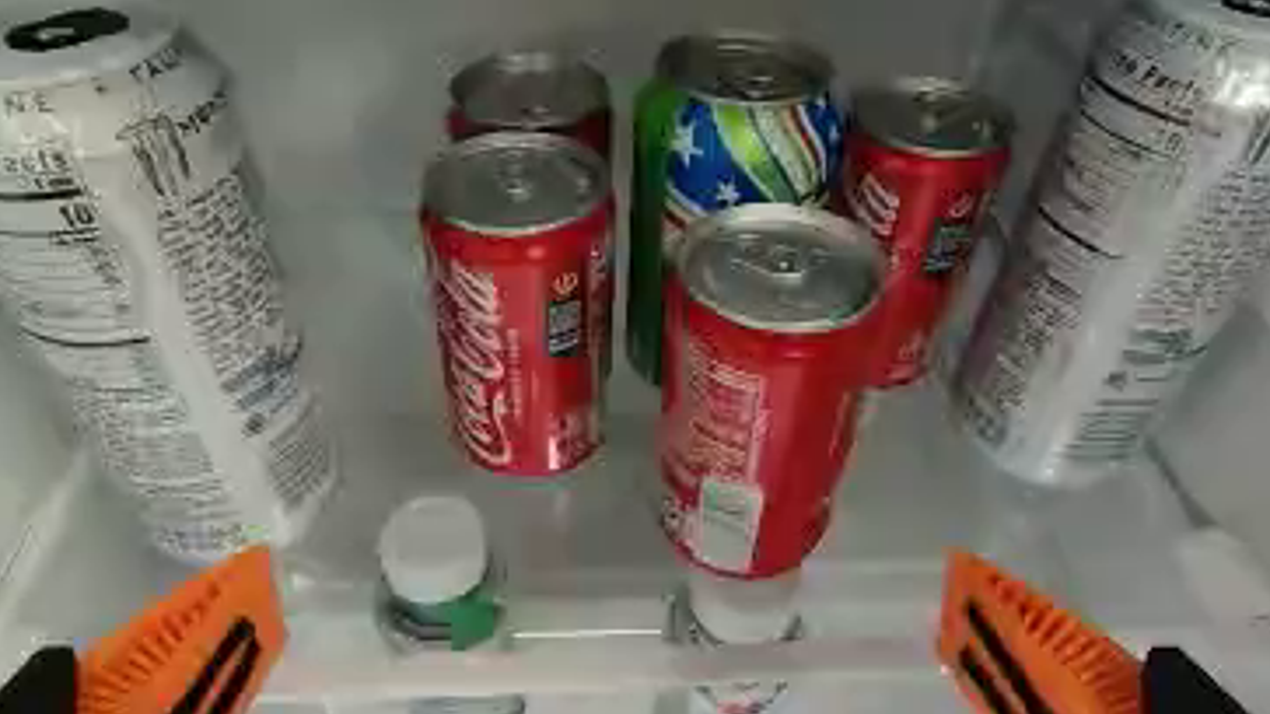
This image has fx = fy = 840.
Q: Could you estimate how far the foremost red soda can is from the camera?
(A) 0.21 m
(B) 0.10 m
A: A
Q: 0.08 m wide hole, the foremost red soda can pass or not
(A) No
(B) Yes
A: B
Q: What is the maximum extent of the foremost red soda can?
(A) 0.06 m
(B) 0.11 m
A: B
